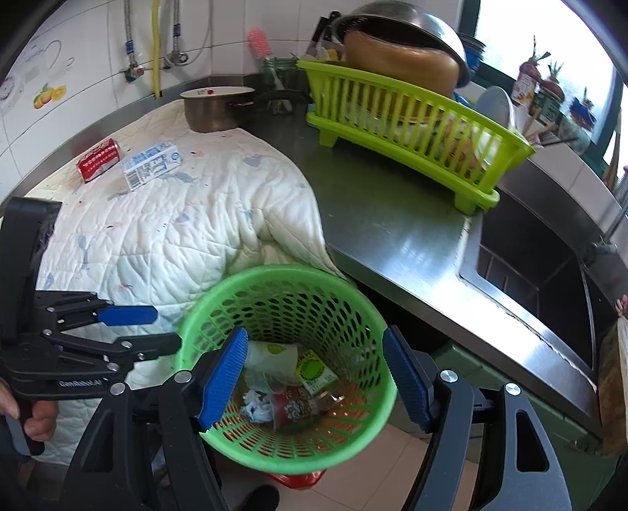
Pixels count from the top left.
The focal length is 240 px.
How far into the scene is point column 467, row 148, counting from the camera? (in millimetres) I'd say 285 mm.
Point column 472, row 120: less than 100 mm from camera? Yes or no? No.
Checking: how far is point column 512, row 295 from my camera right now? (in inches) About 19.6 in.
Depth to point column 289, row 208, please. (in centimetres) Somewhere near 30.9 cm.
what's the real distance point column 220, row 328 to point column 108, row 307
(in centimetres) 20.0 cm
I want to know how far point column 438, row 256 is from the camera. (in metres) Looks like 0.297 m.
